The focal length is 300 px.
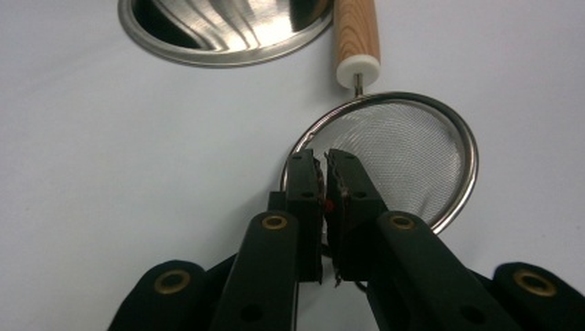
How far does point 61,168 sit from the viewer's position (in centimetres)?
13.8

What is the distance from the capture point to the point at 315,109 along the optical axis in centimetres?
15.6

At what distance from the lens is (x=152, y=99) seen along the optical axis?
0.159 m

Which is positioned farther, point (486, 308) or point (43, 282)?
point (43, 282)

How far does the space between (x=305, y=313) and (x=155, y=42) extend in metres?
0.168

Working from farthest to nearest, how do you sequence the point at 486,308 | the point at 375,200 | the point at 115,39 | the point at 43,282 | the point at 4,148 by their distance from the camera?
the point at 115,39 → the point at 4,148 → the point at 43,282 → the point at 375,200 → the point at 486,308

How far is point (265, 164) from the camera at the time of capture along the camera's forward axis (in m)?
0.140

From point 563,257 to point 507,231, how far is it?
0.071ft

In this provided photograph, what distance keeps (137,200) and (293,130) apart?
0.256 feet

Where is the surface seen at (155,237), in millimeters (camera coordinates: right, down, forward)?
(-56, 30, 123)

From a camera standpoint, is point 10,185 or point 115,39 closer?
point 10,185

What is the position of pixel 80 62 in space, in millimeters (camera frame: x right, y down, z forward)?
(-123, -60, 172)

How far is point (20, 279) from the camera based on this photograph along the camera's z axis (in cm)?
11.4

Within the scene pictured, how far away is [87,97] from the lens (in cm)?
15.9

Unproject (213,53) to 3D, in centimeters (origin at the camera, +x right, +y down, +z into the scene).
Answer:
(-4.6, -6.5, 17.2)

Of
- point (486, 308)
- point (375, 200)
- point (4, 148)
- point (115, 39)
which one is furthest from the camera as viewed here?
point (115, 39)

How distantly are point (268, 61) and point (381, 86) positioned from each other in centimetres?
6.5

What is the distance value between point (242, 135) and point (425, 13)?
0.493 feet

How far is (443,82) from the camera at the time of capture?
16.6 cm

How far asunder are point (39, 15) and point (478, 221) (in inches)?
10.95

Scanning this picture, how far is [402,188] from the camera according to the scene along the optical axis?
0.125 metres

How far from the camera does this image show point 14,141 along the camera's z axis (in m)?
0.145

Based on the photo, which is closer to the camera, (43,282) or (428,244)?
(428,244)
